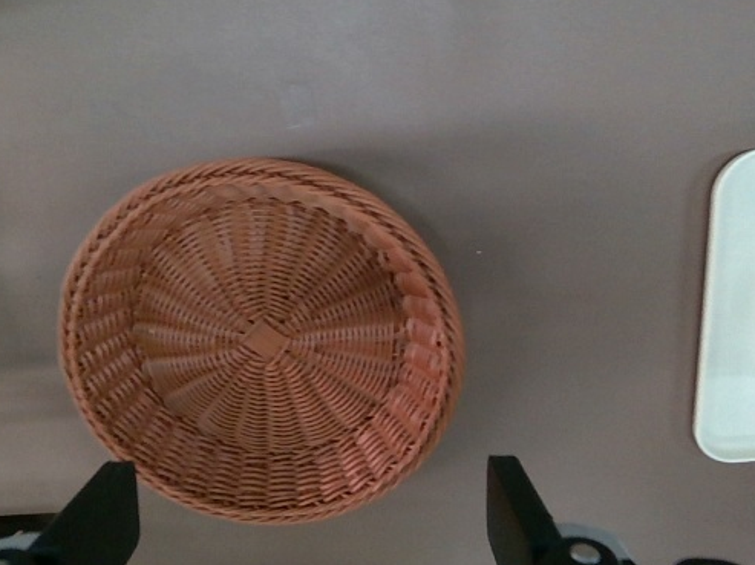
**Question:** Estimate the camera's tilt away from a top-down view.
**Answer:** 20°

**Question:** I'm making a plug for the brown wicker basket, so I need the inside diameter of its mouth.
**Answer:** 26 cm

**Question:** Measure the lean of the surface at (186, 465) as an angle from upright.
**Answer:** 33°

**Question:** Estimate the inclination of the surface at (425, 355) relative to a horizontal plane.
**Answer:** 58°

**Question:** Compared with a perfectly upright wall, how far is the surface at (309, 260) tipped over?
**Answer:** 85°

